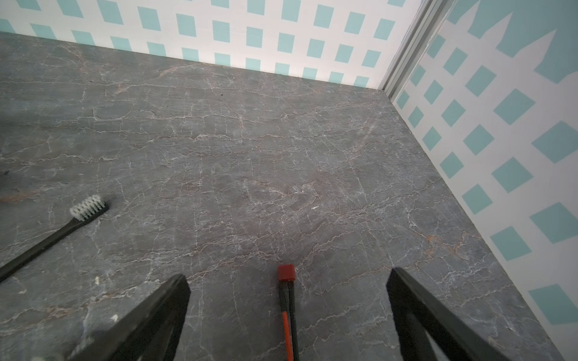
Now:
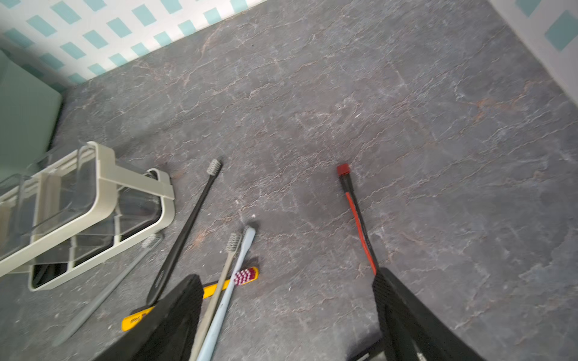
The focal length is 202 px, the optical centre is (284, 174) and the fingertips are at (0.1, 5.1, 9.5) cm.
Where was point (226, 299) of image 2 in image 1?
out of view
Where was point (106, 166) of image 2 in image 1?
out of view
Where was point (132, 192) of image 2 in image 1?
out of view
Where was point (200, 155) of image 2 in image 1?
[78, 182]
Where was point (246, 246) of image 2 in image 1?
out of view
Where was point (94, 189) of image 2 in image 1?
out of view
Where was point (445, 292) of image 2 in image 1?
out of view
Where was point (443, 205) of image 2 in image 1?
out of view
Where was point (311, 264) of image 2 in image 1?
out of view
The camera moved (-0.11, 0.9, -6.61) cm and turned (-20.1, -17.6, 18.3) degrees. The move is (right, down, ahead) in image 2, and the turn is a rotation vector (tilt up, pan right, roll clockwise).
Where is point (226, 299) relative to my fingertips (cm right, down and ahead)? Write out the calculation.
Match in image 1: out of view, so can't triangulate
Depth by eye ≈ 22.8 cm
Right of the camera ≈ -6.5 cm
Down from the camera ≈ 13.1 cm
Offset = (right, down, depth) − fingertips = (-6.5, 13.1, 22.8) − (0.1, 5.1, 9.5) = (-6.6, 8.0, 13.3) cm
Between the fingers? no
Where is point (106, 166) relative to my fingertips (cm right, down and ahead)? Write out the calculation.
Match in image 1: out of view, so can't triangulate
Depth by eye ≈ 21.3 cm
Right of the camera = (x − centre x) × depth ÷ focal length = (106 − 284) × 21.3 ÷ 202 = -18.8 cm
Down from the camera = (y − centre y) × depth ÷ focal length = (166 − 174) × 21.3 ÷ 202 = -0.8 cm
Offset = (right, down, depth) − fingertips = (-18.8, -0.8, 21.3) − (0.1, 5.1, 9.5) = (-18.9, -5.9, 11.8) cm
Between the fingers? no
